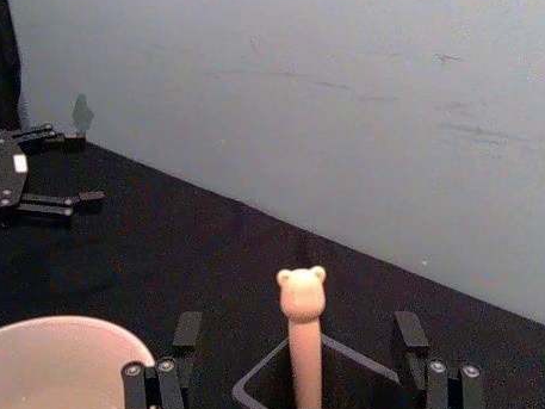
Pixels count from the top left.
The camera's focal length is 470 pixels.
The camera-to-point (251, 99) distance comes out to 56.9 centimeters.
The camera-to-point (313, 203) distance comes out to 56.0 centimeters.
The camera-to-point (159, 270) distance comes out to 48.5 centimeters.
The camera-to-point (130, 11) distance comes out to 65.4 centimeters.
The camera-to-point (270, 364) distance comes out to 20.9 centimeters.
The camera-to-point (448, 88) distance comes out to 41.8 centimeters.
